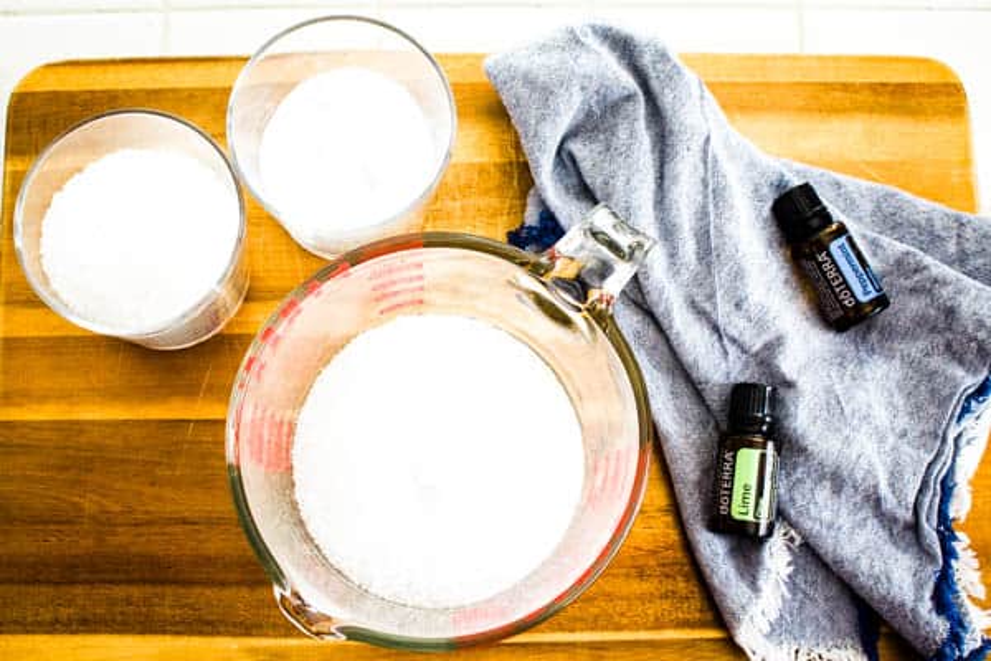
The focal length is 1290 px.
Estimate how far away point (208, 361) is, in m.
0.597
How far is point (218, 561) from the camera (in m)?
0.590
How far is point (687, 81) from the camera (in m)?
0.600
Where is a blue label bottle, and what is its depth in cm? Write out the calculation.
Pixel: (829, 258)
Edges: (788, 190), (864, 319)
Size in the image = √((864 - 788)² + (319 - 190)²) = 150 px
True size ≈ 6.9 cm
Depth = focal length · true size / size in the image = 1290 · 6.9 / 150 = 59.3 cm
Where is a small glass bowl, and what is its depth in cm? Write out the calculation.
Pixel: (324, 58)
Edges: (326, 17), (354, 247)
Size in the image = √((354 - 326)² + (247 - 17)²) = 232 px
True size ≈ 10.4 cm
Depth = focal length · true size / size in the image = 1290 · 10.4 / 232 = 57.8 cm
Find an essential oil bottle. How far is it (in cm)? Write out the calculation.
Pixel: (747, 465)
Edges: (744, 534), (752, 384)
Size in the image = √((752 - 744)² + (534 - 384)²) = 150 px
True size ≈ 6.8 cm
Depth = focal length · true size / size in the image = 1290 · 6.8 / 150 = 58.5 cm
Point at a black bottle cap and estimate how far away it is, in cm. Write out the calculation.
Pixel: (801, 213)
Edges: (785, 192), (816, 233)
Size in the image = √((816 - 785)² + (233 - 192)²) = 51 px
True size ≈ 2.4 cm
Depth = focal length · true size / size in the image = 1290 · 2.4 / 51 = 60.7 cm
